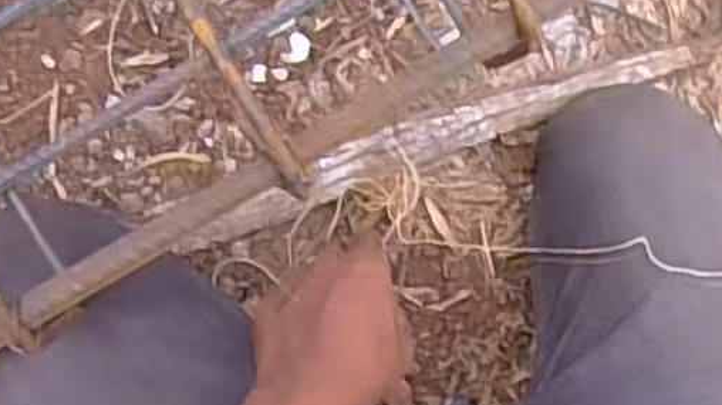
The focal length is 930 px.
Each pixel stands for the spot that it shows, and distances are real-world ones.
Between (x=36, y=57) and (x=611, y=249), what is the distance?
1.388 ft

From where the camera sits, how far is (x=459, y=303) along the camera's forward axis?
28.38 inches

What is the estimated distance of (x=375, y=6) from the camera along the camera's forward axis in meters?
0.701

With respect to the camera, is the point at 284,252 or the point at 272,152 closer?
the point at 272,152

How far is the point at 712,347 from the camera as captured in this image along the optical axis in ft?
1.661

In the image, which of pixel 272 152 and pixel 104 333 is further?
pixel 104 333

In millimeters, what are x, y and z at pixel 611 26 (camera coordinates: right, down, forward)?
(196, -138, 720)

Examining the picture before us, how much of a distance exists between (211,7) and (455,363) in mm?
326

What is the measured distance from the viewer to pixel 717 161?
24.04 inches

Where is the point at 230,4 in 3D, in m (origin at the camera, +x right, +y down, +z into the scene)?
(-0.097, -0.148, 0.684)

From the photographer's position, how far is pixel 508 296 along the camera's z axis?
0.722 metres

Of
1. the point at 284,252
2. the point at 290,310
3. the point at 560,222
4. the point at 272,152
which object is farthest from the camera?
the point at 284,252

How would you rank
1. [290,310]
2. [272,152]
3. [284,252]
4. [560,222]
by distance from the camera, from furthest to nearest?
[284,252] > [560,222] > [290,310] > [272,152]

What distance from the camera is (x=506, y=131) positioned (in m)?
0.706

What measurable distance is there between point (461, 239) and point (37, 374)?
328 mm

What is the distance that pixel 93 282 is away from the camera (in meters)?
0.425

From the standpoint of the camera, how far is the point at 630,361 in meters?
0.516

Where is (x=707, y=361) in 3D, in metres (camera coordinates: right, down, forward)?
(0.185, 0.084, 0.504)

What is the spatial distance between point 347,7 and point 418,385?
0.955 ft

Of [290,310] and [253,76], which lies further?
[253,76]

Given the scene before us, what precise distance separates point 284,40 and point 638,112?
0.859 ft

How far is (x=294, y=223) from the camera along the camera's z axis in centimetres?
68.6

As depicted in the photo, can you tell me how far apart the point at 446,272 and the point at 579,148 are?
0.473 feet
